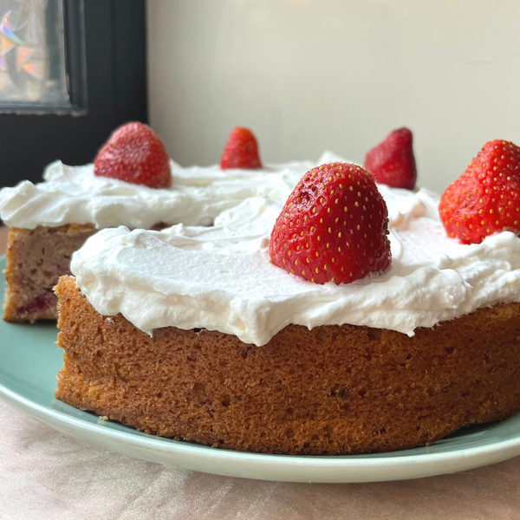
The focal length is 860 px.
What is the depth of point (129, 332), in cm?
23.0
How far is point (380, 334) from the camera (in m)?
0.228
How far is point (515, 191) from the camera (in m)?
0.267
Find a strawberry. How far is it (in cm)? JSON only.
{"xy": [333, 227], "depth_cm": 22.5}
